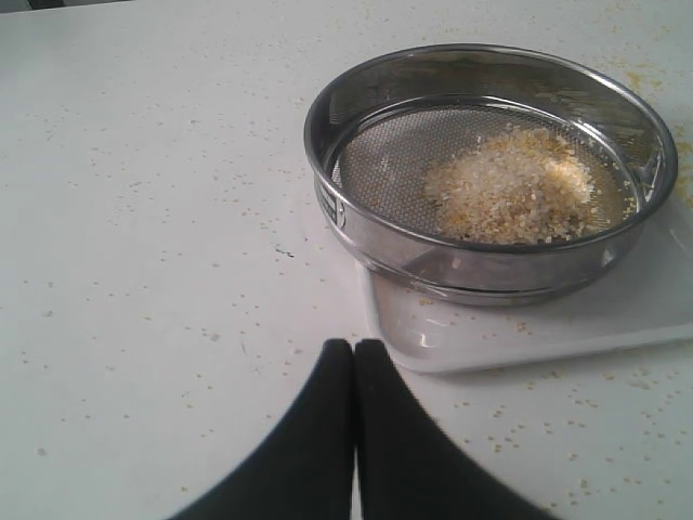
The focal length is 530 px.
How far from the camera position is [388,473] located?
0.069 m

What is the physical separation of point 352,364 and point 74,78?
0.511m

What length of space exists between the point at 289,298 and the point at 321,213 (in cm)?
7.2

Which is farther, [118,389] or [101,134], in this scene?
[101,134]

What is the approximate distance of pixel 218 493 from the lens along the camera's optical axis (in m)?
0.064

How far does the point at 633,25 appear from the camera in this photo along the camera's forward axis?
509 millimetres

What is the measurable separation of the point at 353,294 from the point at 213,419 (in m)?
0.097

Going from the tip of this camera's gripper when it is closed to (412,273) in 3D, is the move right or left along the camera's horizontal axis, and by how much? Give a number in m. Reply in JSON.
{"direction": "right", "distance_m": 0.033}

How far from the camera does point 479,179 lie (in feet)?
1.053

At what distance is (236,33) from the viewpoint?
0.557 m

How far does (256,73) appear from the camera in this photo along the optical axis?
0.494 m

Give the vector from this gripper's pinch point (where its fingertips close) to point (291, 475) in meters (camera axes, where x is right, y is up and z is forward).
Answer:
(-0.008, 0.001, -0.051)

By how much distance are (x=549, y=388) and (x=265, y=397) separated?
5.35 inches

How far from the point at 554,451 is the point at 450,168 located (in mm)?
177

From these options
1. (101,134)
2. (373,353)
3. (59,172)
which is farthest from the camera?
(101,134)

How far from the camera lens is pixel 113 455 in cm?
24.3

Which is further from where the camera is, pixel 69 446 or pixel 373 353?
pixel 69 446

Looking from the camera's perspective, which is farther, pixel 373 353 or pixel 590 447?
pixel 590 447

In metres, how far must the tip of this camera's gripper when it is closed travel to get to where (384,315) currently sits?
0.170

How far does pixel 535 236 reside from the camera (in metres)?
0.295

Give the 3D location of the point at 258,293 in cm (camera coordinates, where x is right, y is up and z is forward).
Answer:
(-5.0, -3.3, 30.4)

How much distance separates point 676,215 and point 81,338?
35.2 centimetres

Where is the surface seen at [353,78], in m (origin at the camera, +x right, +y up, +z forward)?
(0.006, 0.105, 0.358)

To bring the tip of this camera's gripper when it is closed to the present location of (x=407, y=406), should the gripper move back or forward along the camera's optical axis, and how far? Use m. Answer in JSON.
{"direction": "back", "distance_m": 0.032}

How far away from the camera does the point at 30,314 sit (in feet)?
0.999

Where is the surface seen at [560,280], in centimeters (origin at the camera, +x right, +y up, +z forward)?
(10.6, -2.2, 26.4)

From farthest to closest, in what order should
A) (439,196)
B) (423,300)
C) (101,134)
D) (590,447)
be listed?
(101,134), (439,196), (423,300), (590,447)
